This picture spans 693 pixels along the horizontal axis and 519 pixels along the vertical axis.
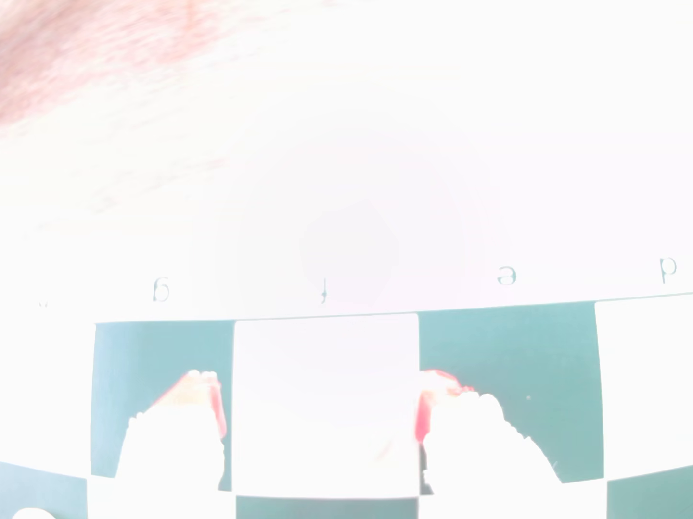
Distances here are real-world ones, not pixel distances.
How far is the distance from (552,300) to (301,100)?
0.076 metres

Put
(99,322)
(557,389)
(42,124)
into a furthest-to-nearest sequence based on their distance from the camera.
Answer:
(42,124)
(99,322)
(557,389)

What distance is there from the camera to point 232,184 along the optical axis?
0.447ft

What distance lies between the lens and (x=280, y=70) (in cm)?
14.6

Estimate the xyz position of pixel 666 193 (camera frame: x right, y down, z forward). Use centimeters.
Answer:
(7.3, -1.5, 11.7)

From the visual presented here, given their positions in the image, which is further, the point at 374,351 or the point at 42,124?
the point at 42,124

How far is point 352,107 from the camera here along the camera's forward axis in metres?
0.138

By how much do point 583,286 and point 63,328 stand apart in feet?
0.397

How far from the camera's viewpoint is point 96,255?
0.449 feet

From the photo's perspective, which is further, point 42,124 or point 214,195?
point 42,124

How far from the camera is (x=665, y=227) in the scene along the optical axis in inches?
4.53

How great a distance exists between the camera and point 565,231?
0.119m

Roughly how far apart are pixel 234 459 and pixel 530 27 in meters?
0.127

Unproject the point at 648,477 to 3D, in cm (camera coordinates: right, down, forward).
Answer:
(6.1, 4.4, 9.8)

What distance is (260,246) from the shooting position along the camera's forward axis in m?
0.130

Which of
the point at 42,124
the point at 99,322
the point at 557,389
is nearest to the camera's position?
the point at 557,389

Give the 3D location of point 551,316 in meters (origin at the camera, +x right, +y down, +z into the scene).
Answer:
(0.041, 0.011, 0.113)

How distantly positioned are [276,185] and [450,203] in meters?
0.039

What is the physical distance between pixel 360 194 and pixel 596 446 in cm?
7.4

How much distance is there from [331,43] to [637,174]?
0.083 m

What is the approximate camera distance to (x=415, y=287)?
0.396 feet

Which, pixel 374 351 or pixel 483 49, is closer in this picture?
pixel 374 351

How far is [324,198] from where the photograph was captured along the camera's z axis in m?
0.131
